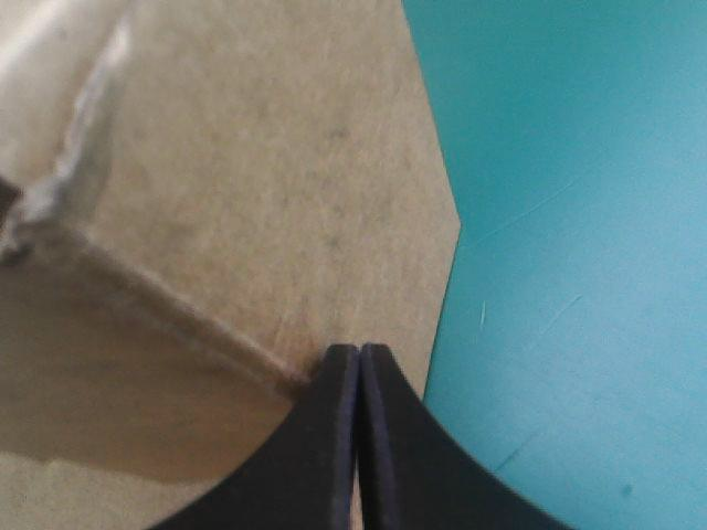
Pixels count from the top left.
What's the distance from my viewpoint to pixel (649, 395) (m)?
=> 0.188 meters.
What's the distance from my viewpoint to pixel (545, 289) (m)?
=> 0.213 meters.
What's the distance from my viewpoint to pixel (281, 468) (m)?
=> 0.073 meters.
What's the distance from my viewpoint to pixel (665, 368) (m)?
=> 0.190 meters.
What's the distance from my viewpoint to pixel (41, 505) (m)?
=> 0.237 meters.
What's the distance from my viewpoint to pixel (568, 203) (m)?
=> 0.225 meters.
